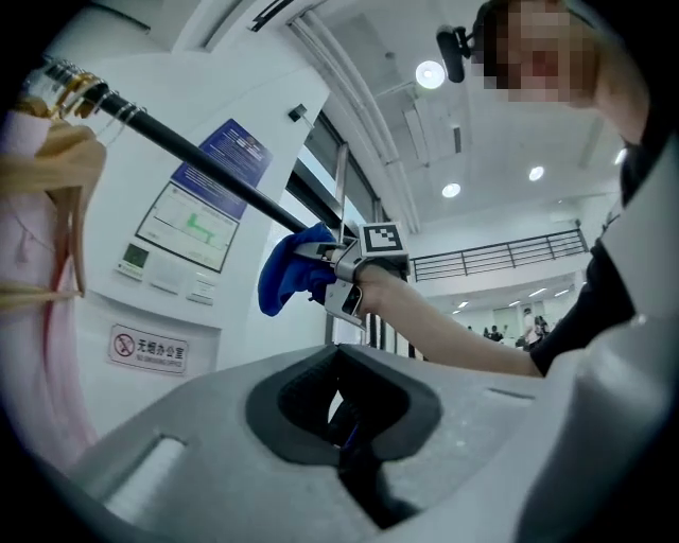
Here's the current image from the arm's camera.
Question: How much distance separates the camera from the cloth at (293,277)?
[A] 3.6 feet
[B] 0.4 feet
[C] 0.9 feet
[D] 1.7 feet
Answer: C

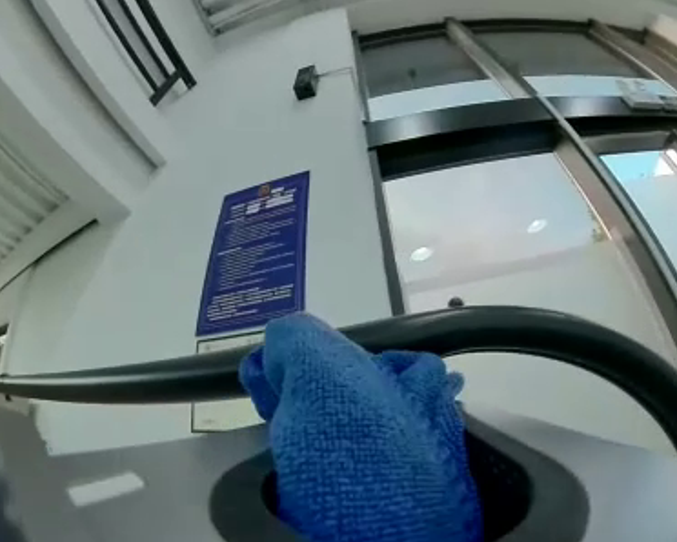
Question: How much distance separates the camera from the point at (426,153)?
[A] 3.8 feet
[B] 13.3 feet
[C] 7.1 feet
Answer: A

